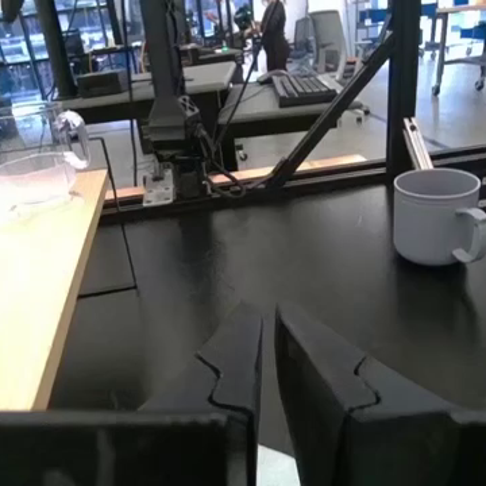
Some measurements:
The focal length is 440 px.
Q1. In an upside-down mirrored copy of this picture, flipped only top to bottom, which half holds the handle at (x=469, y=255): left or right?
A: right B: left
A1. A

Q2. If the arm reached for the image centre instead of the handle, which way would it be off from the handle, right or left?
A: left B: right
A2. A

